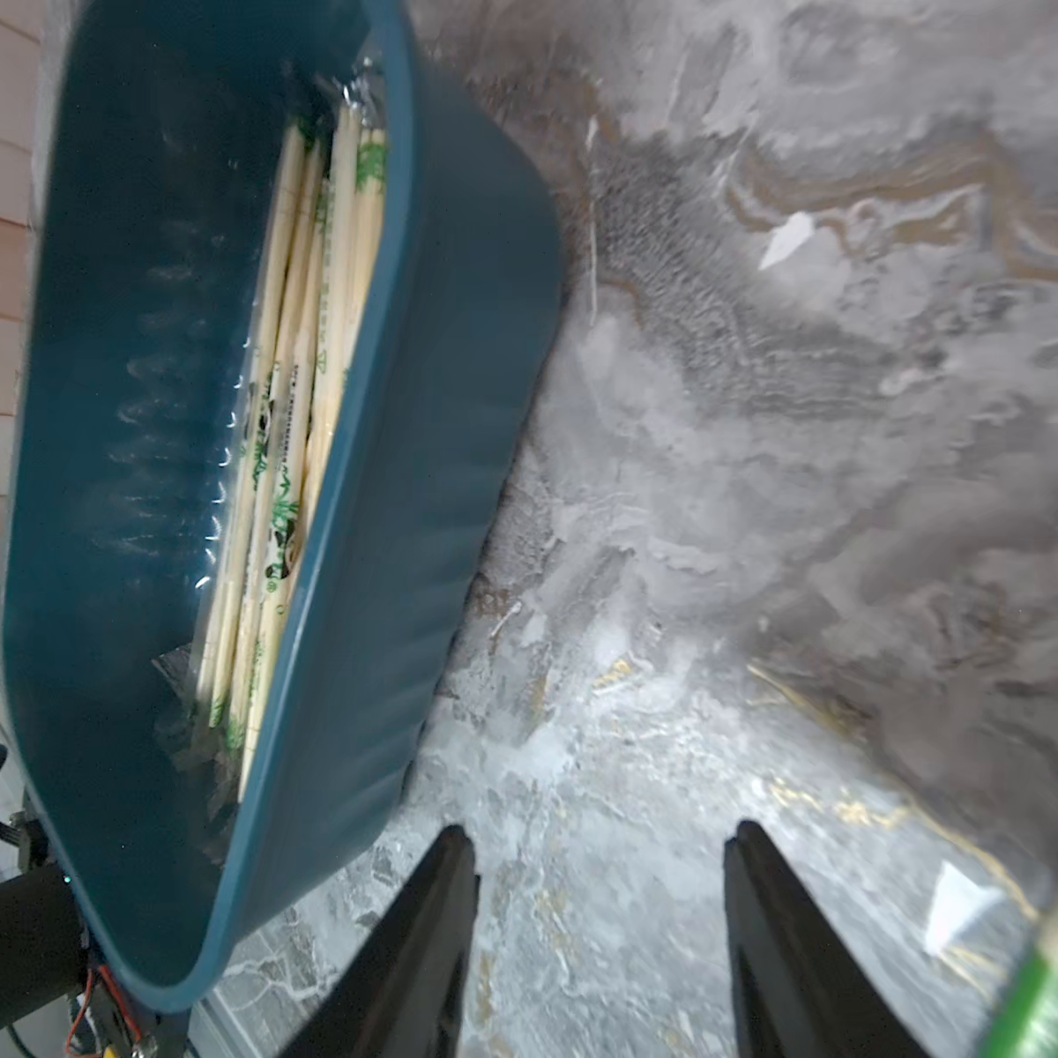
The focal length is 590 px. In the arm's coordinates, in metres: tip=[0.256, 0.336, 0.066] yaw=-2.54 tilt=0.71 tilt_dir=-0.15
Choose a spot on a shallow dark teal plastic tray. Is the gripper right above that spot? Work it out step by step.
Shallow dark teal plastic tray: pixel (172, 112)
Spot straight below the gripper: (731, 750)
Offset right in the picture ≈ -0.158 m
Offset up in the picture ≈ 0.166 m
Picture right, in the arm's axes = (cos(yaw), sin(yaw)) = (cos(-2.54), sin(-2.54)) = (-0.824, -0.566)
Picture up, in the arm's axes = (-sin(yaw), cos(yaw)) = (0.566, -0.824)
Move = offset right · picture right + offset up · picture up = -0.158 · (-0.824, -0.566) + 0.166 · (0.566, -0.824) = (0.224, -0.047) m
Goal = tip + move = (0.256, 0.336) + (0.224, -0.047) = (0.480, 0.289) m
Distance to move = √(0.224² + (-0.047)²) = 0.229 m
Lined up (within 0.02 m)? 0.229 ≥ 0.02, so no
